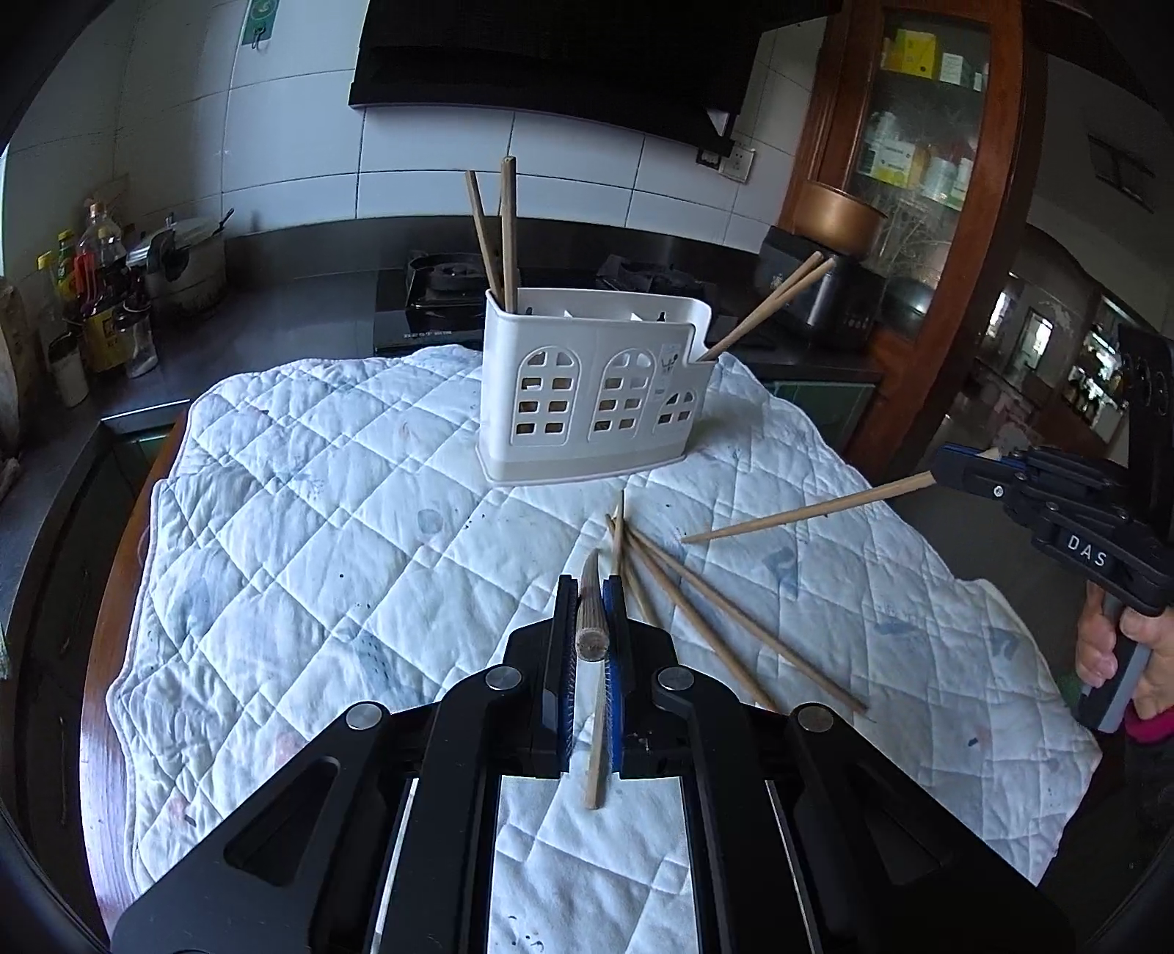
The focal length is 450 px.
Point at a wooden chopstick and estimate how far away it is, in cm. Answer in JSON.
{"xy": [698, 584], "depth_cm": 30.8}
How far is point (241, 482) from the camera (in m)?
0.294
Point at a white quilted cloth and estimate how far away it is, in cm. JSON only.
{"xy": [336, 555], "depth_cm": 27.1}
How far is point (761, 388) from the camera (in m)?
0.599
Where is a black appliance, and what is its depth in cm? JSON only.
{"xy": [833, 312], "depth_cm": 85.7}
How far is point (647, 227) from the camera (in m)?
1.054
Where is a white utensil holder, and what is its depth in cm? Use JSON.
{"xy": [593, 382], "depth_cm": 32.3}
